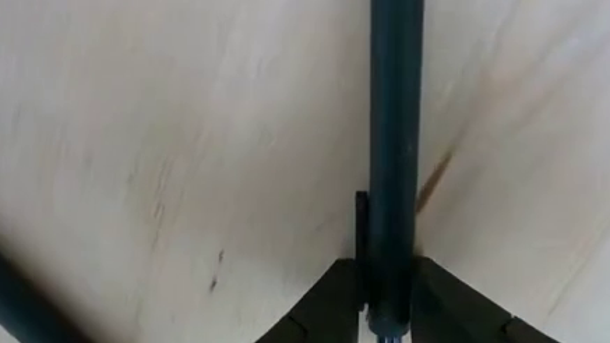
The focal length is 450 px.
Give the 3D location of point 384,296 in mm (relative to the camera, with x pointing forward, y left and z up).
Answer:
(102, -18, -29)

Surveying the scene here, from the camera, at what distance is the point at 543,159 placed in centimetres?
9.9

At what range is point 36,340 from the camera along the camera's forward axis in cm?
12.9

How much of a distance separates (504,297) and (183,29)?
9.9 centimetres

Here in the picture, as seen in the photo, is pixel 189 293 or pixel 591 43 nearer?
pixel 591 43

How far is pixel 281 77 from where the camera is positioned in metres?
0.099

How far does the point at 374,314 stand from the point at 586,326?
5.9cm

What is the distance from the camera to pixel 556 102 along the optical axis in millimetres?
94

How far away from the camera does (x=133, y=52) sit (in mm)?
100

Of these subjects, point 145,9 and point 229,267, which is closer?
point 145,9

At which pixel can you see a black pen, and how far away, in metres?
(392,140), 0.093 metres

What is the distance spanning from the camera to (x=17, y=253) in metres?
0.125

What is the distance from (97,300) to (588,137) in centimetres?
13.4

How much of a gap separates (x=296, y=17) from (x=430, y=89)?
32 mm

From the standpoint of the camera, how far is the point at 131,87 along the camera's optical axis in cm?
10.3

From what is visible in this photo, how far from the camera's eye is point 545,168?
100 millimetres

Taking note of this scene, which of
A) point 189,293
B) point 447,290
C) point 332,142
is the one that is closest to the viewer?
point 447,290

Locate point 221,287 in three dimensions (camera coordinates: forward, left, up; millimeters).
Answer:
(123, 23, -32)
